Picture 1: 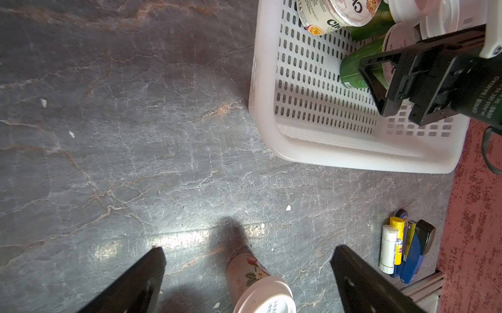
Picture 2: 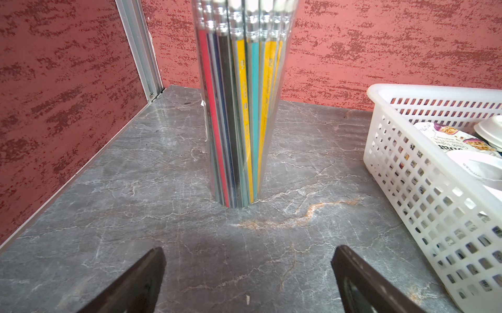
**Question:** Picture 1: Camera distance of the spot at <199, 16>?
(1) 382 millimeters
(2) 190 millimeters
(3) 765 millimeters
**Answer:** 2

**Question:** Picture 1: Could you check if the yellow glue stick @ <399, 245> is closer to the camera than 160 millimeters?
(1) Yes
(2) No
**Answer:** 2

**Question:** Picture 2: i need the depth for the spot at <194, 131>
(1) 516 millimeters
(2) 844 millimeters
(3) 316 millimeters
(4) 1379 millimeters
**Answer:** 3

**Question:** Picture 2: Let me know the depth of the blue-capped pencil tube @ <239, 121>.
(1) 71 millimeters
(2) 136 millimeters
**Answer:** 2

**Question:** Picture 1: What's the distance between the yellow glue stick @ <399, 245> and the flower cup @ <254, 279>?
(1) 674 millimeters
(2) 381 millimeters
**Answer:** 2

